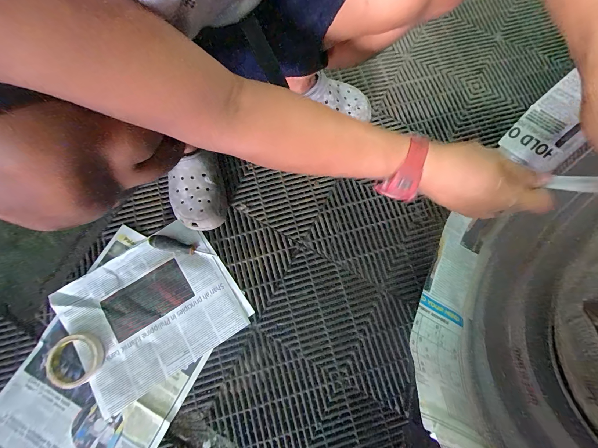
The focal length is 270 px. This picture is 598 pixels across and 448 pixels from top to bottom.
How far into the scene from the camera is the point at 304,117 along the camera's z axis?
284 millimetres

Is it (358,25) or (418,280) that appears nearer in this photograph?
(358,25)

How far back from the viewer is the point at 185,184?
576mm

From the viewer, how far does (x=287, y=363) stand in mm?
541

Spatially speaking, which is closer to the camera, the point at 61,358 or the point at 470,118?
the point at 61,358

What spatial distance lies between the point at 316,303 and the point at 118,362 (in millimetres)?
417

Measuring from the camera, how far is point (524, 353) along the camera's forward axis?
348 millimetres

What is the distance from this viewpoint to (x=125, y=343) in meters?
0.538

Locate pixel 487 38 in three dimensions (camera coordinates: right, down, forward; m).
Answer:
(0.545, -0.537, 0.770)

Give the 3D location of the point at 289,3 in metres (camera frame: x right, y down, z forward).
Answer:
(-0.012, -0.281, 0.338)

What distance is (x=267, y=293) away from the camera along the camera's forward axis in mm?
578

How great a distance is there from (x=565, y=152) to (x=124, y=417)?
87.6 centimetres

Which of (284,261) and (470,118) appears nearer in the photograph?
(284,261)

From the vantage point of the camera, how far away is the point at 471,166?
0.291 meters

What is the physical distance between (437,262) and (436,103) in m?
0.506

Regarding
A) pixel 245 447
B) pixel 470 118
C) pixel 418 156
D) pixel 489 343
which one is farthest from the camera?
pixel 470 118

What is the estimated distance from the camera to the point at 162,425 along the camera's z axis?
499mm

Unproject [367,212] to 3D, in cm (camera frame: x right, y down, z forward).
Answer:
(16.4, -2.8, 63.2)

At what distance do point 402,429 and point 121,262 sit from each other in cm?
66.2

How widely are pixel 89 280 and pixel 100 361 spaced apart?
165mm

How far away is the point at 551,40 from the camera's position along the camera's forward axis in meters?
0.757

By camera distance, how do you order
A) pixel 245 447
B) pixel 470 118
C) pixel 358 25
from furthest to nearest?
pixel 470 118
pixel 245 447
pixel 358 25

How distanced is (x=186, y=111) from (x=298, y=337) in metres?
0.478
